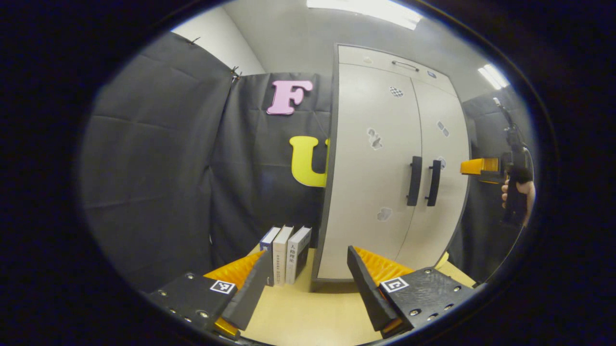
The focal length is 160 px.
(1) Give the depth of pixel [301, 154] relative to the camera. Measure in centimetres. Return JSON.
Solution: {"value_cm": 88.7}
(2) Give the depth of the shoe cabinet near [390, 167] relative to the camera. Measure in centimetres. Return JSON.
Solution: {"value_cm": 37.5}
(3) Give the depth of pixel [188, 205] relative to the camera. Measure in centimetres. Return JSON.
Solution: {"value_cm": 62.1}
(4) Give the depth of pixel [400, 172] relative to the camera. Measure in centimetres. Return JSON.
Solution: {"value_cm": 37.2}
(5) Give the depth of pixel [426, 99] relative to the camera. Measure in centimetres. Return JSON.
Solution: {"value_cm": 34.5}
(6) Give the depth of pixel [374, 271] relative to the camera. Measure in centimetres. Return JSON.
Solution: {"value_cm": 9.1}
